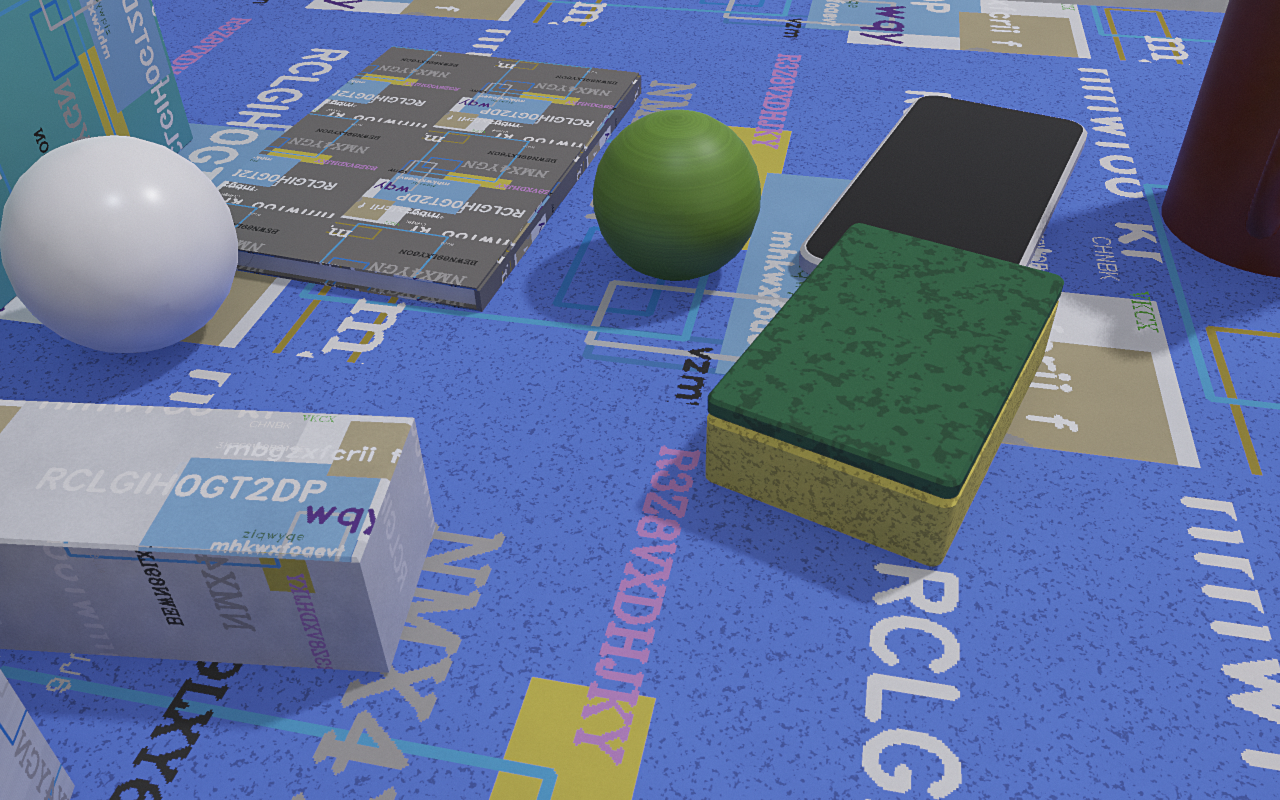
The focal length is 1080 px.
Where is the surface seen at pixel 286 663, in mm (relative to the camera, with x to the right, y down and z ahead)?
(-82, 61, 252)

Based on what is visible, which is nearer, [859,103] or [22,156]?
[22,156]

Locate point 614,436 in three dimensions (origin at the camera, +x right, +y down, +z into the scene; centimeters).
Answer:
(-0.7, 1.1, 31.5)

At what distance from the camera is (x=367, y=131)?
17.76 inches

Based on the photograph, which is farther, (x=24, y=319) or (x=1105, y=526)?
(x=24, y=319)

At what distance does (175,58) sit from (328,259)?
241 millimetres

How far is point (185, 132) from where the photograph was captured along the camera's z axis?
0.462m

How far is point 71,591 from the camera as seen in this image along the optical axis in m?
0.241

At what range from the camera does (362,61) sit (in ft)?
1.750

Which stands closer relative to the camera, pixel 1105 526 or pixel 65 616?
pixel 65 616

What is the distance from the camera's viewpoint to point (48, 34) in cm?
37.7

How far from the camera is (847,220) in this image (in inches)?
15.40

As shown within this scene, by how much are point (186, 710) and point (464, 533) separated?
0.078 metres

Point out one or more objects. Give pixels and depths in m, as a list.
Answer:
- phone [959,180]: 0.413 m
- ball [676,195]: 0.338 m

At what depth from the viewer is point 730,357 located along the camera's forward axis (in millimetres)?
343

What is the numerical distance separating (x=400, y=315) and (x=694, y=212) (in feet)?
0.345

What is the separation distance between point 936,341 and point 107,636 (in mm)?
221

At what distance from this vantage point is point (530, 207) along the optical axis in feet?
1.311
